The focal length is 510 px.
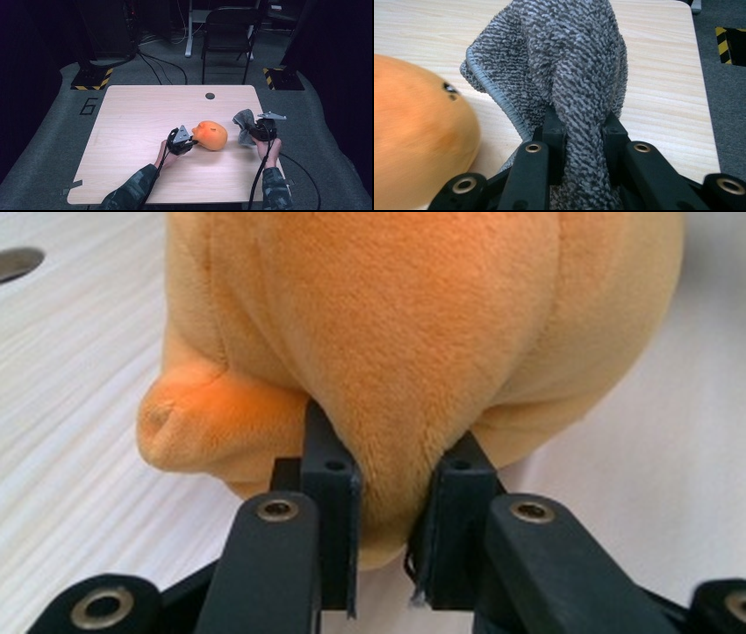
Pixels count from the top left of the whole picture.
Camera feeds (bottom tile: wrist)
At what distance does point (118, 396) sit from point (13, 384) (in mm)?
55

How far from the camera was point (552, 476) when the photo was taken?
182mm

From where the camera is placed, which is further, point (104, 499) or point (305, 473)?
point (104, 499)

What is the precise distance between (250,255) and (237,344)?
1.9cm

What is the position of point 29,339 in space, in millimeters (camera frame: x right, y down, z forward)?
(-174, -42, 242)

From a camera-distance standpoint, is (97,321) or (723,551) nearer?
(723,551)

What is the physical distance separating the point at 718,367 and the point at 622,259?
150mm

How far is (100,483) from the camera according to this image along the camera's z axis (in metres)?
0.181

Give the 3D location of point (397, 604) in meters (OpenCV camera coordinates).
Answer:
(0.007, 0.053, 0.150)

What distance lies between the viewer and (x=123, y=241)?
0.315 metres

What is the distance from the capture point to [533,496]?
3.02 inches

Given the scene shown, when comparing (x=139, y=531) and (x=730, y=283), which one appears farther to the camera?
(x=730, y=283)

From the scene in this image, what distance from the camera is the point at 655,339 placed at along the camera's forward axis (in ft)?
0.759

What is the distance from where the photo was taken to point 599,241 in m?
0.083

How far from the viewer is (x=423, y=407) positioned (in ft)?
0.261

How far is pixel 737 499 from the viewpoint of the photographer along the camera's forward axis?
17.4cm
